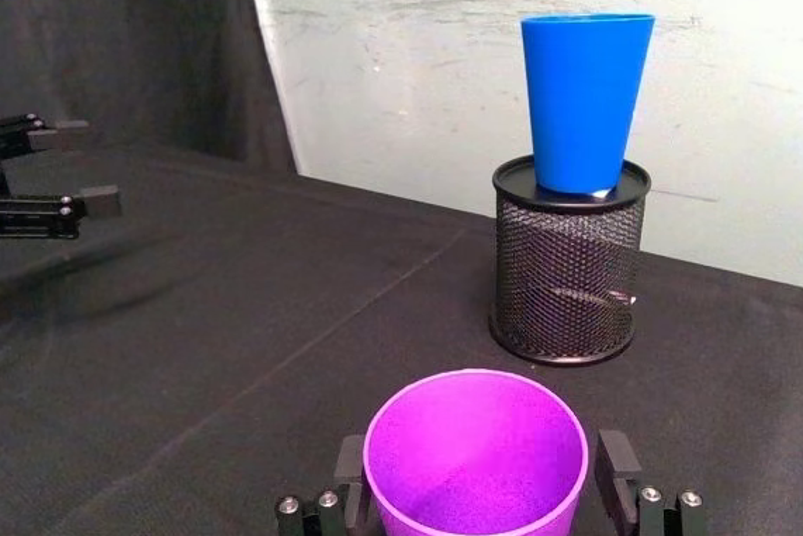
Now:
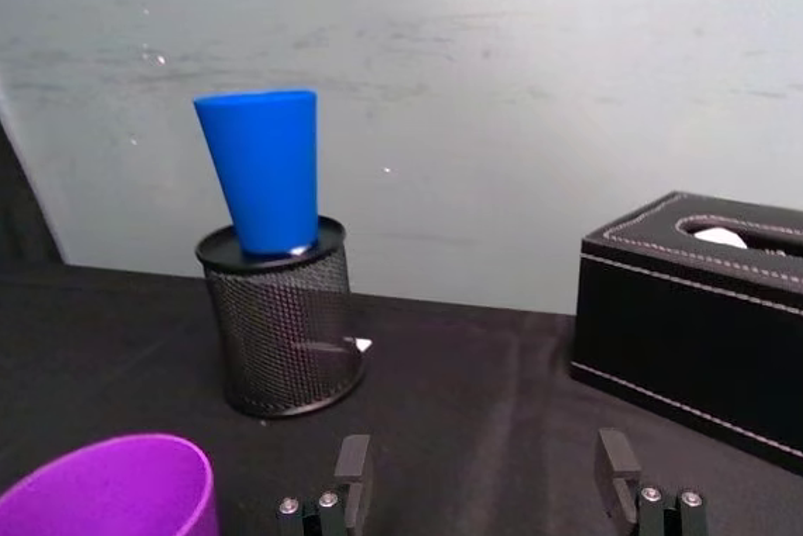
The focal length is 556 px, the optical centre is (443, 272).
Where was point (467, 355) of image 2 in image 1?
[750, 331]
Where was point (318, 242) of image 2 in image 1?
[617, 189]
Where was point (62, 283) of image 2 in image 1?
[318, 197]
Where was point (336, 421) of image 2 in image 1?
[610, 378]
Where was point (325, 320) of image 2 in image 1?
[616, 271]
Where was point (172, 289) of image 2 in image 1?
[421, 215]
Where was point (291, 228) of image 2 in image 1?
[594, 169]
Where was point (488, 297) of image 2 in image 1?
[725, 265]
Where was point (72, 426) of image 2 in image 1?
[354, 334]
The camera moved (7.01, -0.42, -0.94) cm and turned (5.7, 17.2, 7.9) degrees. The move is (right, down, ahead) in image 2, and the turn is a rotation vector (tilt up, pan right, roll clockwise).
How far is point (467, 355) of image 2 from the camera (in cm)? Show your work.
Match in image 1: (750, 331)
Lens distortion: small
Corrected for the turn = (750, 331) rotated by (-5.7, -17.2, -7.9) degrees = (569, 350)
Shift in x = 569 − 467 = 102 px
Pixels from centre = 569 − 443 = 126 px
Depth = (focal length × move right − pixels from centre × move ahead) / shift = (556 × 7.01 − 126 × (-0.94)) / 102 = (3897.56 − (-118.44)) / 102 = 4016 / 102 = 39.4 cm
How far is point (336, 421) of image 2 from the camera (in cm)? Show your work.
Match in image 1: (610, 378)
Lens distortion: small
Corrected for the turn = (610, 378) rotated by (-5.7, -17.2, -7.9) degrees = (457, 418)
Shift in x = 457 − 336 = 121 px
Pixels from centre = 457 − 443 = 14 px
Depth = (focal length × move right − pixels from centre × move ahead) / shift = (556 × 7.01 − 14 × (-0.94)) / 121 = (3897.56 − (-13.16)) / 121 = 3910.72 / 121 = 32.3 cm
